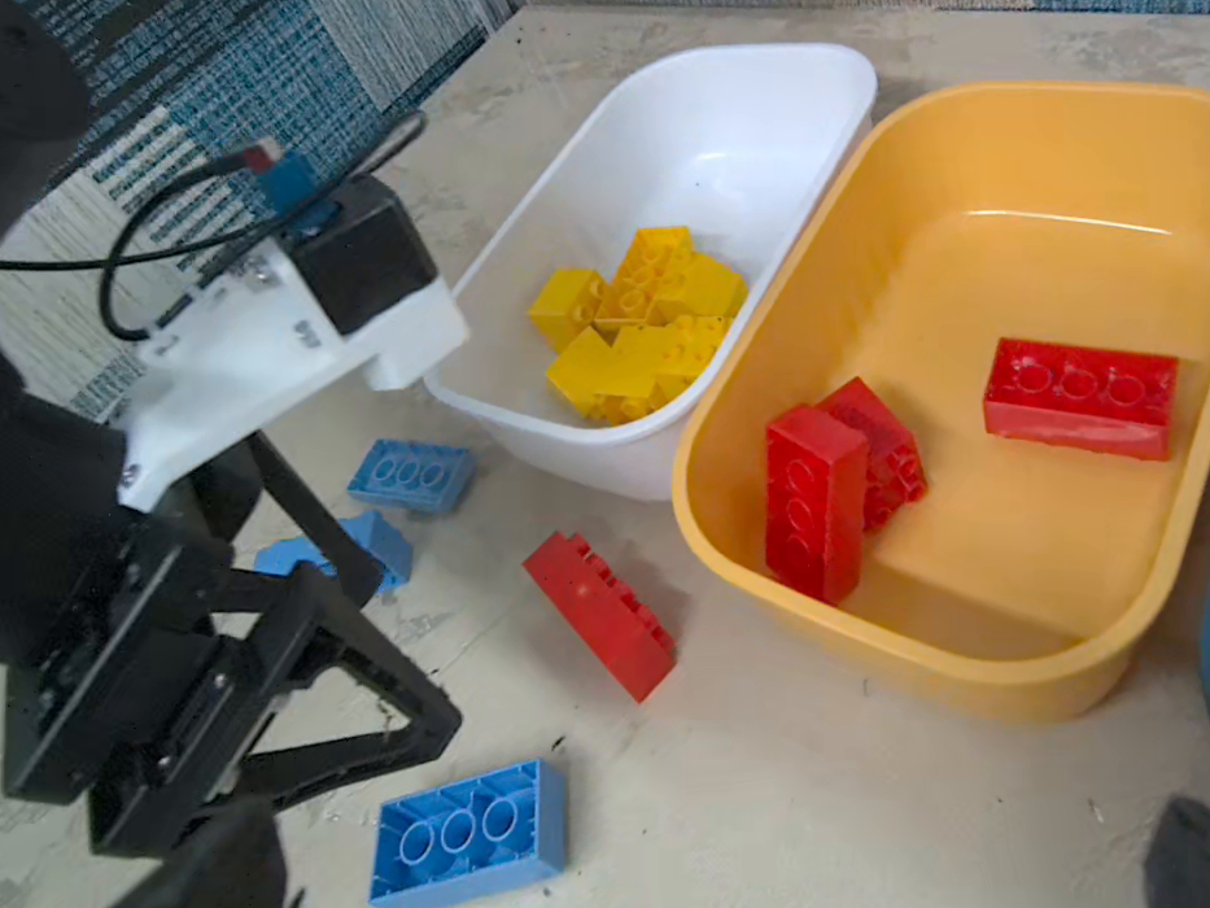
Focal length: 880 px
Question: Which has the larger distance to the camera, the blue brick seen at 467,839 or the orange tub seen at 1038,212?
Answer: the orange tub

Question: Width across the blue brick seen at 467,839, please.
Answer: 4.0 cm

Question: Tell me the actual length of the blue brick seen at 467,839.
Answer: 7.1 cm

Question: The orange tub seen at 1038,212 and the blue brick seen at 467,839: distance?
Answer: 34.3 cm

